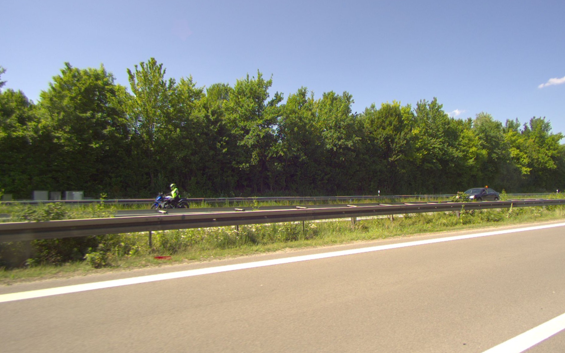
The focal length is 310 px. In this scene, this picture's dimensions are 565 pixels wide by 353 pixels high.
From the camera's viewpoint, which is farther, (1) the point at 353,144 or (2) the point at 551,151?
(2) the point at 551,151

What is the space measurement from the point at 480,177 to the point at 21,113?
63309mm

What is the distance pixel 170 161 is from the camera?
28.1 metres

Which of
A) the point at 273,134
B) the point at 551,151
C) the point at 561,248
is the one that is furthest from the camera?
the point at 551,151

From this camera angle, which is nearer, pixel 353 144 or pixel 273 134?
pixel 273 134

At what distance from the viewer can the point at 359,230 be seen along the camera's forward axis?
931cm

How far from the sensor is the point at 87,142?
24009 millimetres

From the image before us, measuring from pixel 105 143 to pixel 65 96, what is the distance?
4.90 m

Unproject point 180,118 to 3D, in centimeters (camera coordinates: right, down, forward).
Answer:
(-995, -540, 3023)

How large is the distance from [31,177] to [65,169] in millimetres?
2137

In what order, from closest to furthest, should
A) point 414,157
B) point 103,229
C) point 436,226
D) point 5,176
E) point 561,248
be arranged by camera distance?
point 103,229
point 561,248
point 436,226
point 5,176
point 414,157

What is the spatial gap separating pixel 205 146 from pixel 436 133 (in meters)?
34.9

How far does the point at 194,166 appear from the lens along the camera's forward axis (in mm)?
29176

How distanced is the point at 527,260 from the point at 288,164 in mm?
30636

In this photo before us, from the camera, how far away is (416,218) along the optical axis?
1161 centimetres

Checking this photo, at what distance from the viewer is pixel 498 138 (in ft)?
186

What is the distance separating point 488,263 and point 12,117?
28073 mm

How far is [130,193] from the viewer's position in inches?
1037

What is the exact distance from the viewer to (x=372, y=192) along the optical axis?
132ft

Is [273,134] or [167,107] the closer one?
[167,107]

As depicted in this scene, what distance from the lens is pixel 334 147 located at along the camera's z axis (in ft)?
120

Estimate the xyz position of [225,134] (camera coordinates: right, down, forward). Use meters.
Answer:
(-5.62, -3.91, 30.52)

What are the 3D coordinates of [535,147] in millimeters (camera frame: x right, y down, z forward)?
(52866, -5793, 65378)
